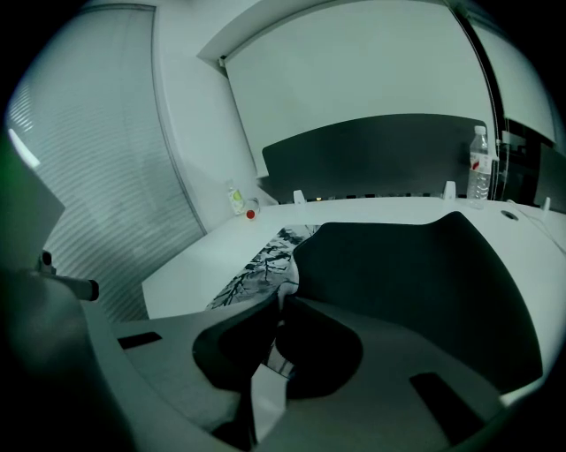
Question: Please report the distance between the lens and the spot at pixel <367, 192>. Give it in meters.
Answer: 0.393 m

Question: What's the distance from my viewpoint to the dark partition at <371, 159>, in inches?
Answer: 13.1 in

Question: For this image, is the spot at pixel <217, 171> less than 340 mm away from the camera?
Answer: No

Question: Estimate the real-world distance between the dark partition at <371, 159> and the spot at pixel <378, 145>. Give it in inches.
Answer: 1.9 in

